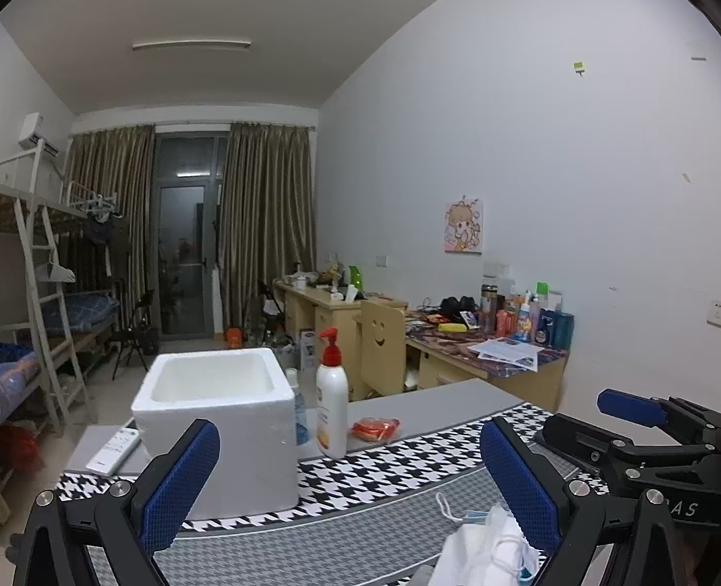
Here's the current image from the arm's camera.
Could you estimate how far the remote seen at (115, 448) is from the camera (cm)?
33.9 centimetres
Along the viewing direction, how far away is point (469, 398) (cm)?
66.8 centimetres
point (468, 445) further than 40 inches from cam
no
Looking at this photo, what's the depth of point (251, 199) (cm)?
362.0 centimetres
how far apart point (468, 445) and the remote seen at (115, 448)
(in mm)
592 millimetres
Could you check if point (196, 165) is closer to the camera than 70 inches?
no
